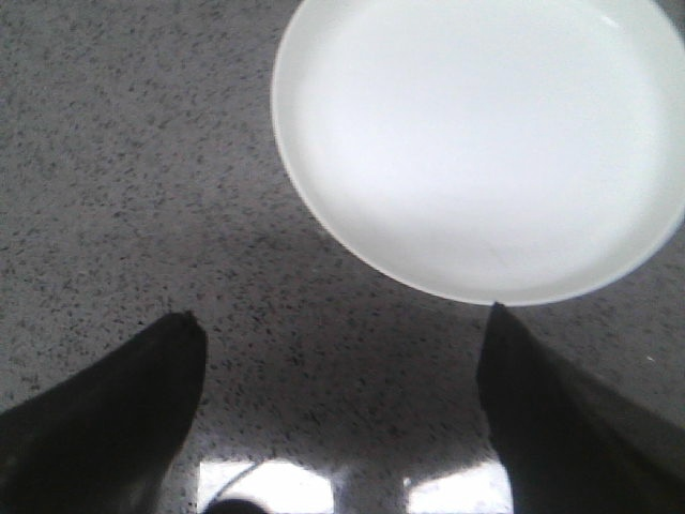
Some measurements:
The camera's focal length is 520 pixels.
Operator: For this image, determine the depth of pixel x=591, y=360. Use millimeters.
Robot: About 216 mm.
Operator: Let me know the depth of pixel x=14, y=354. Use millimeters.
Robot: About 228 mm.
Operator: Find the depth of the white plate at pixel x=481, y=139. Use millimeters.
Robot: About 247 mm.
